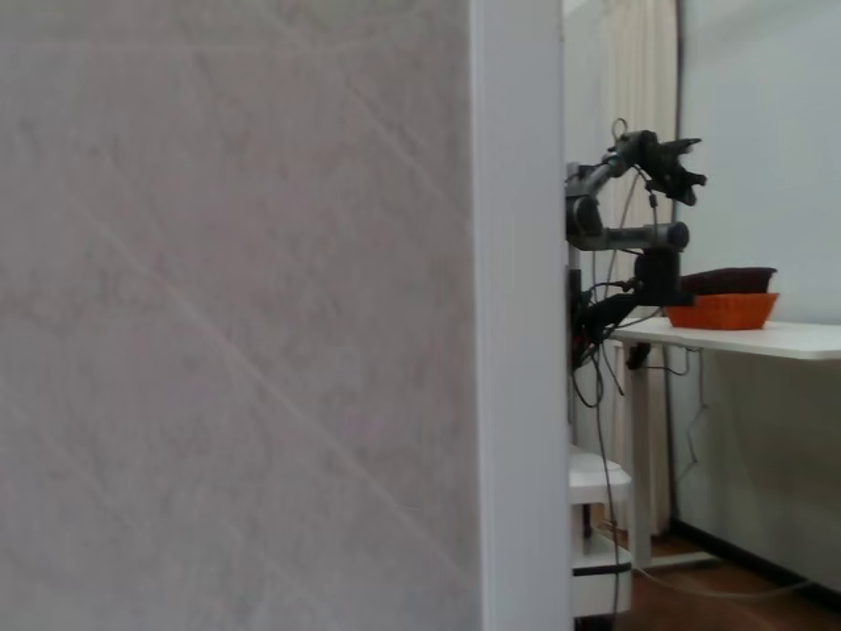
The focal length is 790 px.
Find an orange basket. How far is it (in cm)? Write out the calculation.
Location: (726, 312)
Opposite edges: (722, 295), (722, 329)
Apparent size = 329 - 295 = 34 px
Real size ~ 7.3 cm
Depth = focal length * real size / apparent size = 790 * 7.3 / 34 = 169.6 cm
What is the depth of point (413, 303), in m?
0.467
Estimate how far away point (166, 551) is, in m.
0.448
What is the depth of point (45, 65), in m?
0.415
